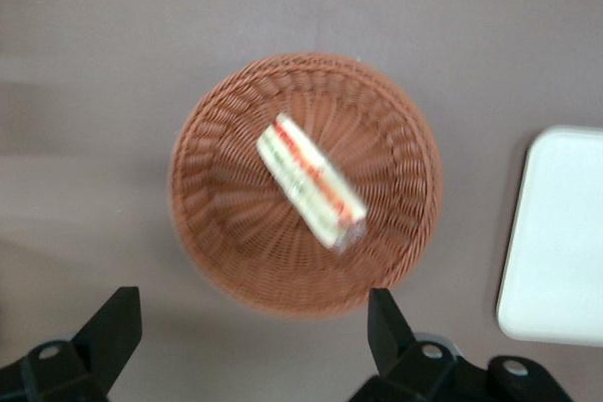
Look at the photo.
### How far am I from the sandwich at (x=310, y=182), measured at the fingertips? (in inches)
8.4

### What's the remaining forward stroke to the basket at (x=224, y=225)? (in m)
0.300

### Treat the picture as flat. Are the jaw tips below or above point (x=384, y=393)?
above

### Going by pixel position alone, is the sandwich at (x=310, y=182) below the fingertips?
no

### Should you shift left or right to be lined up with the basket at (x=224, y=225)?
left

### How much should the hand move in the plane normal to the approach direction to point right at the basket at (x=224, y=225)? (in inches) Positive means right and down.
[-2.4, 2.6]

